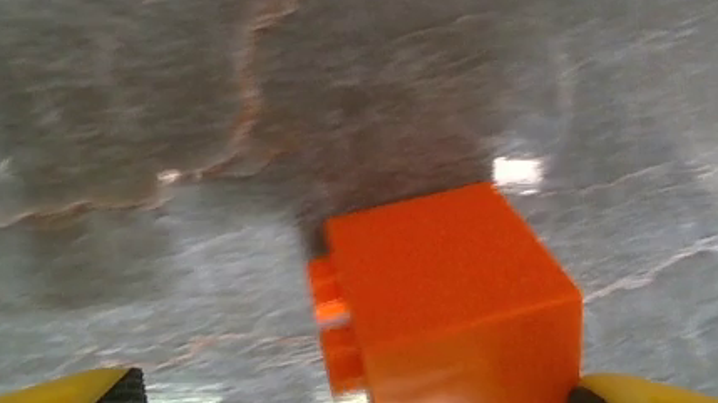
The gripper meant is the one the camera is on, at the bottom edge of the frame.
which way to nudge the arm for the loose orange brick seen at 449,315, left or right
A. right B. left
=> A. right
